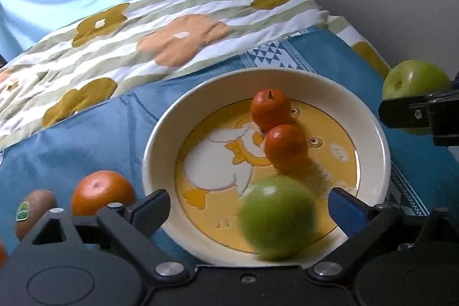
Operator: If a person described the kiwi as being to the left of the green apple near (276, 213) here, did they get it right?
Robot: yes
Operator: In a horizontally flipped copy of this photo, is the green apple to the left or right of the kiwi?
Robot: left
